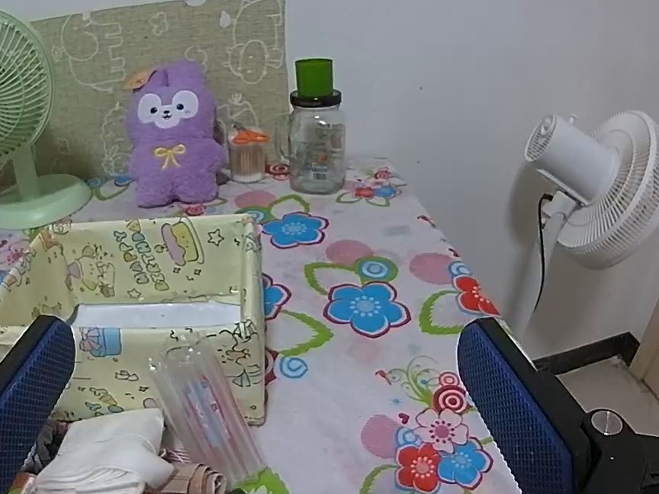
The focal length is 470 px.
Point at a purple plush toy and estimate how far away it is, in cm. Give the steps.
Position in the image: (174, 135)
Edge pixels: (128, 135), (216, 132)
Span in pixels = sqrt((216 - 128)**2 + (135 - 132)**2) = 88 px
Physical span ~ 13.0 cm
Depth = focal length * physical span / span in pixels = 470 * 13.0 / 88 = 69.4 cm
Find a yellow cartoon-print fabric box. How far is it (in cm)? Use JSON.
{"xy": [146, 269], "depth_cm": 41.5}
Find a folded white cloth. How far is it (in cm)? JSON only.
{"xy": [107, 459], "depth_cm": 21.9}
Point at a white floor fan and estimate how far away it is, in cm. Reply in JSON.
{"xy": [604, 191], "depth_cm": 62.5}
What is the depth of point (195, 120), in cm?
66.5
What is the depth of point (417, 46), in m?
0.735
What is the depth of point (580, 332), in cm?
104.0
